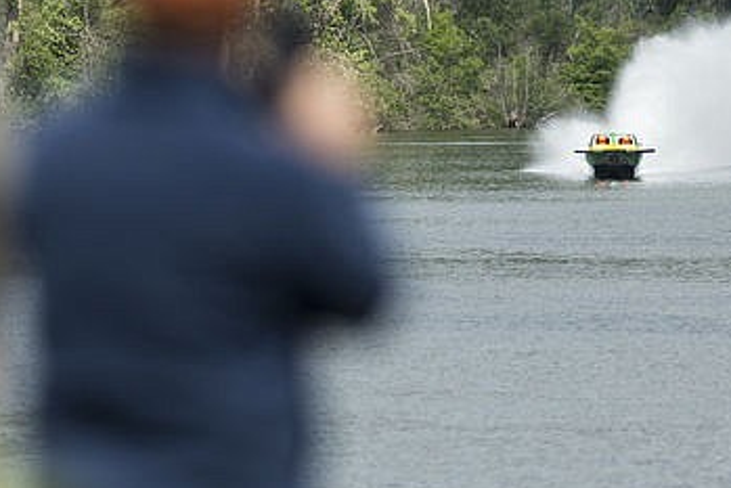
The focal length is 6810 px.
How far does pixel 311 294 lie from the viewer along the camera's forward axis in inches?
397

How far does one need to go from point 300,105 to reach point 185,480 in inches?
26.0

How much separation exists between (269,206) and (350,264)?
0.15 metres

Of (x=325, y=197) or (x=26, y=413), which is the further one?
(x=26, y=413)

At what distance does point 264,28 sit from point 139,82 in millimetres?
696

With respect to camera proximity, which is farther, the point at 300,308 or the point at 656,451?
the point at 656,451

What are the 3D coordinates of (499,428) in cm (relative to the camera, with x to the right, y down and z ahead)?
(90, 124, 4584)

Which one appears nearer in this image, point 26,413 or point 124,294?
point 124,294

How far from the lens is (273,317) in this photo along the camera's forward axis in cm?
1016

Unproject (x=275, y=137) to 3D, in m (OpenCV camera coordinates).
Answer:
(-0.14, -0.16, 10.29)

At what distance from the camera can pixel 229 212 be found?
32.9 feet

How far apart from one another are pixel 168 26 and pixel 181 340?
495mm

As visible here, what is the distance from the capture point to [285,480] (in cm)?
1014

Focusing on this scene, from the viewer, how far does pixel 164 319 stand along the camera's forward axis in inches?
397

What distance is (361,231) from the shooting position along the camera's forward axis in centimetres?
1002

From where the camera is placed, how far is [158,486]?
10025mm

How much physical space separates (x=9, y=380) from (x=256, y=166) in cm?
4378

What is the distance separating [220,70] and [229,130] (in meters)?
0.23

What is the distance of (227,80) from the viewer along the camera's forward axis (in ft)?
34.0

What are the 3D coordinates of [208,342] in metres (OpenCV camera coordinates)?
(-0.23, 0.15, 10.07)

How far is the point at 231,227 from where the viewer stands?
1005cm
